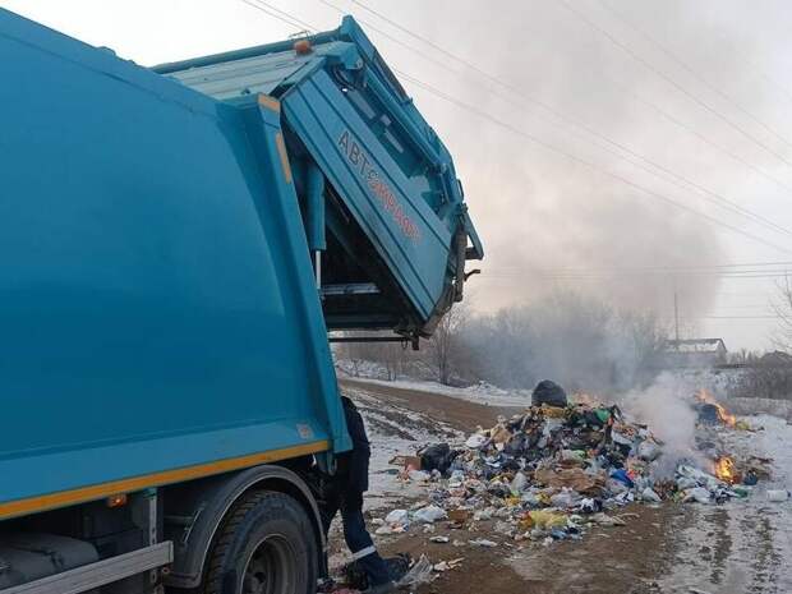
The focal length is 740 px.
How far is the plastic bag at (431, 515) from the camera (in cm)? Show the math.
Edge pixels: (411, 514), (446, 514)
Real size ≈ 35.2 cm
Size in pixels = 446 - 411 = 35 px
Depth = focal length · real size / size in pixels = 740 · 35.2 / 35 = 744.2 cm
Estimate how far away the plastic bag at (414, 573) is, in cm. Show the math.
Edge pixels: (427, 557), (398, 587)
Real size ≈ 29.2 cm
Size in pixels = √((427 - 398)² + (587 - 557)²) = 42 px
Depth = focal length · real size / size in pixels = 740 · 29.2 / 42 = 514.5 cm
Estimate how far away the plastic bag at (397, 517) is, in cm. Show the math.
Edge pixels: (384, 519), (409, 519)
Real size ≈ 24.3 cm
Size in pixels = 409 - 384 = 25 px
Depth = focal length · real size / size in pixels = 740 · 24.3 / 25 = 719.3 cm
